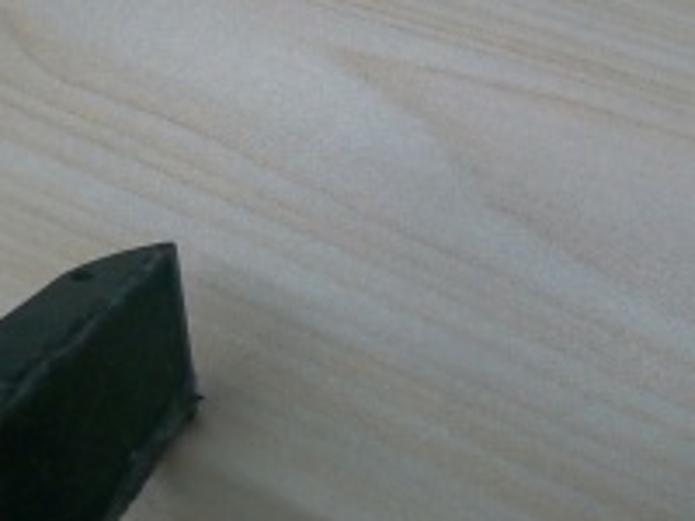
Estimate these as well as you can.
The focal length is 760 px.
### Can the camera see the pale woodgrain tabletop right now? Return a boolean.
true

